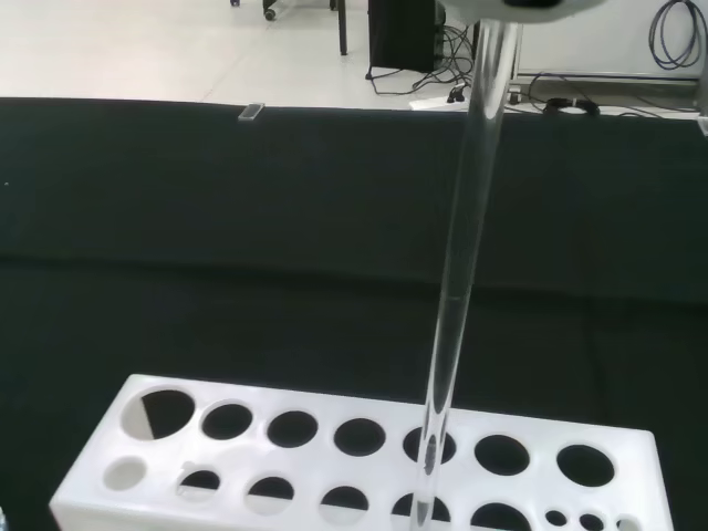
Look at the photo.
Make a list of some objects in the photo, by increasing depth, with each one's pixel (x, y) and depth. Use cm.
black cable: [555, 105], 268.8 cm
black cable: [456, 68], 308.8 cm

